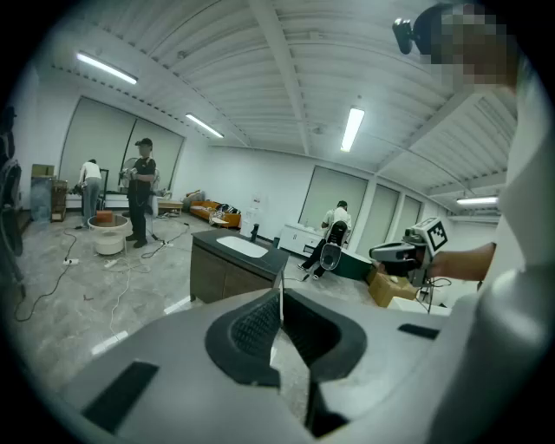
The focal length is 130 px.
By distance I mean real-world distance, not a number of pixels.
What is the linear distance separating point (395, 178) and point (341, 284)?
3.143 metres

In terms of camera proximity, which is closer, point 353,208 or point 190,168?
point 353,208

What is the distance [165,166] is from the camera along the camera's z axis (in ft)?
10.888

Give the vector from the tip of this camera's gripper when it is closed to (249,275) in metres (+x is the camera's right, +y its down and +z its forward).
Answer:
(-0.231, 0.324, 0.786)

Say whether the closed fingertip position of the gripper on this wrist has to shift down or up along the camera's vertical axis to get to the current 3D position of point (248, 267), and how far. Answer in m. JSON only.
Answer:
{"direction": "down", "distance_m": 0.259}

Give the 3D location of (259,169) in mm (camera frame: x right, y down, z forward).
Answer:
(-656, -1722, 3997)

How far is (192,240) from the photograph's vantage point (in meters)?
1.006

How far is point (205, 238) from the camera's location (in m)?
1.028

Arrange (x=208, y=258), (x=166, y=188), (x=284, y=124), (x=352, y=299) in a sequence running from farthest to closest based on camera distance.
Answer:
1. (x=166, y=188)
2. (x=284, y=124)
3. (x=352, y=299)
4. (x=208, y=258)

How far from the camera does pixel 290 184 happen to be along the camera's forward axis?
378.5 centimetres

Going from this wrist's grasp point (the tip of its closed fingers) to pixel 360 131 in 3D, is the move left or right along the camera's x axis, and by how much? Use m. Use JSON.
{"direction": "right", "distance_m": 1.488}

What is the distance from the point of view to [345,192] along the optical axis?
344.1 cm

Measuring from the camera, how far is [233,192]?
4.299m

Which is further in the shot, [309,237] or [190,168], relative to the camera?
[190,168]

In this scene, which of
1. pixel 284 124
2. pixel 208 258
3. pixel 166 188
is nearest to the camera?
pixel 208 258

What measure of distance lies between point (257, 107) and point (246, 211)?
2.581 meters

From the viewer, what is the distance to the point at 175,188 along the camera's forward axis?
12.484 ft

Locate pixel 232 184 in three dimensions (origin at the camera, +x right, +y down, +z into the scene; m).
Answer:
(-1.637, -1.347, 4.286)

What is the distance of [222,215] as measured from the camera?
3.692 meters

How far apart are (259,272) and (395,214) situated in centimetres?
406.7

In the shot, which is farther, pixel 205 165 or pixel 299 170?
pixel 205 165

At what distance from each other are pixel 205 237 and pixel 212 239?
0.073 meters

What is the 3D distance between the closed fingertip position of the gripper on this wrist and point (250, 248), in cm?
107.1

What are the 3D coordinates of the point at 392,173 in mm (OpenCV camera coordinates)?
(3042, -1341, 2794)

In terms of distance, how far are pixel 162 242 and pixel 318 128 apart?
337.0 cm

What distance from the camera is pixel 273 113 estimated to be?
2.185 metres

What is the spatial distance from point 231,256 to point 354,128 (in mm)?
2235
